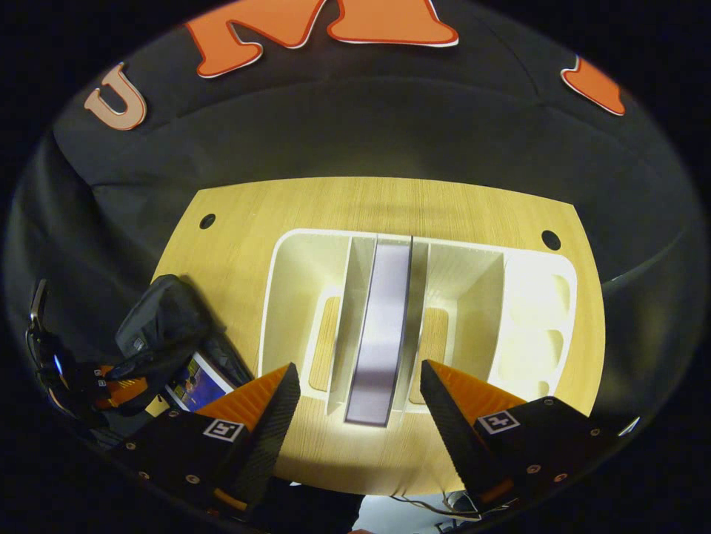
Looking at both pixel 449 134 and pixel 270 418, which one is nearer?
pixel 270 418

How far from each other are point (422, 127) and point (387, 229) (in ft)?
0.752

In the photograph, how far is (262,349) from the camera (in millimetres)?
240

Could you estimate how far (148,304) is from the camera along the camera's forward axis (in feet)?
1.237

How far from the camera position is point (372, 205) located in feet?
1.592

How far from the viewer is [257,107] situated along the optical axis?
295 mm

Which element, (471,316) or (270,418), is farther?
(471,316)

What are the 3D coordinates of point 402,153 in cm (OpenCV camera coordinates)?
(9.0, -24.4, 40.1)

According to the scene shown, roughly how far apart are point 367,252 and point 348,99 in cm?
27.1

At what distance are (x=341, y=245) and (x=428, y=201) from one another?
299 millimetres

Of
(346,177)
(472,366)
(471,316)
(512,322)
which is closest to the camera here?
(512,322)

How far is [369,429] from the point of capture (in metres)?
0.290

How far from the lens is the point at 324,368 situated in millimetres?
348

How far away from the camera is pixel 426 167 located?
1.416 ft

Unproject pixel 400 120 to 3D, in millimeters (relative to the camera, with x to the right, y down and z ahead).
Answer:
(73, -265, 308)

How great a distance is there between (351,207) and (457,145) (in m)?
0.260

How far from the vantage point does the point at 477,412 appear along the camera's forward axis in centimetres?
7.2

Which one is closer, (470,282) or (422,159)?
(470,282)

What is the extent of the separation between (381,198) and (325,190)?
134mm

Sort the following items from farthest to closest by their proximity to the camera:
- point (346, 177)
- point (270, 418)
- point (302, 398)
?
point (346, 177), point (302, 398), point (270, 418)

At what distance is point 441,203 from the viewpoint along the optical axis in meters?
0.462

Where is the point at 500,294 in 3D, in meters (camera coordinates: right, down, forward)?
(0.148, 0.031, 0.211)

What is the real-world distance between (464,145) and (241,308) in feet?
1.775
